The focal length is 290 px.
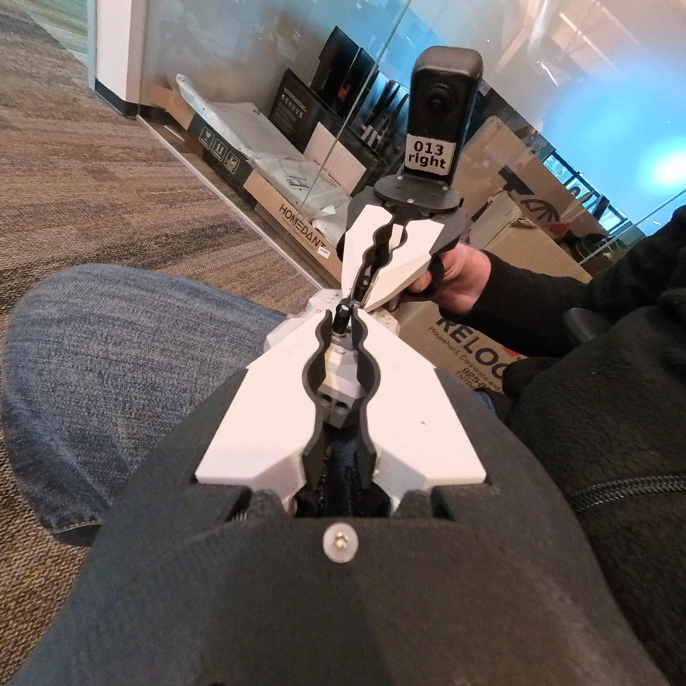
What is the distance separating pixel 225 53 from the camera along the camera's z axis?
146.0cm

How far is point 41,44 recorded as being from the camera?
4.366ft

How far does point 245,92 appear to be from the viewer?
5.563 feet

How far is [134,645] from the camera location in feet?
0.128

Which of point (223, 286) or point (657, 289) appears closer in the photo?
point (657, 289)

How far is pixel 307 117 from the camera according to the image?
1.822 metres

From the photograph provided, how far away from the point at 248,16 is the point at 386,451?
7.084 feet

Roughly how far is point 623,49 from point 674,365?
1332 millimetres

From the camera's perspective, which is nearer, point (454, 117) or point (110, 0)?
point (454, 117)

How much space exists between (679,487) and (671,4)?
4.777ft

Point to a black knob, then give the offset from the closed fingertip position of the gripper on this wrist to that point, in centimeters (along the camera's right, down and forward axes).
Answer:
(341, 313), offset (-0.1, 0.1, -1.0)

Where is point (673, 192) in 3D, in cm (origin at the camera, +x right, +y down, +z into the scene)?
(98.3, -44.8, 85.5)

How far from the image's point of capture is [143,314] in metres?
0.157

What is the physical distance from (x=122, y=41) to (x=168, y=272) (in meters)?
1.055

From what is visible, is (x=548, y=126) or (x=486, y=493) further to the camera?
(x=548, y=126)

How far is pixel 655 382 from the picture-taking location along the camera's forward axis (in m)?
0.147

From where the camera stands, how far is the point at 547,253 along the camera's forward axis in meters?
1.044

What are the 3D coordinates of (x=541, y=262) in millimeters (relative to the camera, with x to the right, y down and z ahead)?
(734, -298, 1065)
